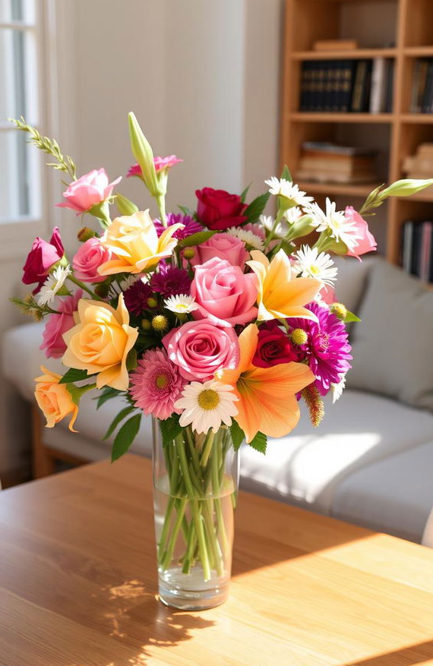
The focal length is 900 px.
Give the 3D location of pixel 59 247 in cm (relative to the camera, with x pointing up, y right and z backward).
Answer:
(11, -19, -111)

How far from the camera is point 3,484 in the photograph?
3.59 meters

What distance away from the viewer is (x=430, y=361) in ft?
9.47

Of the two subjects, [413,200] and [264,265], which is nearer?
[264,265]

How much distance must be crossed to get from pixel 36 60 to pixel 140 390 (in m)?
2.71

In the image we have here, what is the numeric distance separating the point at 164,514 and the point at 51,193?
258 cm

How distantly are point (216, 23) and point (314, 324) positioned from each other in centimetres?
302

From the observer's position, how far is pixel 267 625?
3.75 feet

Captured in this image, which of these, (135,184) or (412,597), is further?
(135,184)

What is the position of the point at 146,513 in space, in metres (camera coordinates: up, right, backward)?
(-0.30, -0.11, -1.47)

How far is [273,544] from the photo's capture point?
4.50 ft

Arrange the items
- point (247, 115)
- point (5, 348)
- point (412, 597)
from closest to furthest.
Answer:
1. point (412, 597)
2. point (5, 348)
3. point (247, 115)

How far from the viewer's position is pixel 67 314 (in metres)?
1.10

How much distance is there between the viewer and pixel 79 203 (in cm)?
111

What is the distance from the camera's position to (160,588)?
1.19 m

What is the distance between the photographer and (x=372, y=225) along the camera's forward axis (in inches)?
163

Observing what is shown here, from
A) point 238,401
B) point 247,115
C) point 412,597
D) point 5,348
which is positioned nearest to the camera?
point 238,401

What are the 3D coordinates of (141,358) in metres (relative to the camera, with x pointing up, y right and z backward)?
(-0.03, -0.09, -1.07)

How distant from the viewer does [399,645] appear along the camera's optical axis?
110 centimetres

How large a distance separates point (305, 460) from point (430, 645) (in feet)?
4.45

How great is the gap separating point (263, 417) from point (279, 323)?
0.38 feet

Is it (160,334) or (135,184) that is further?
(135,184)

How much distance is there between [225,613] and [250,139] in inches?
114
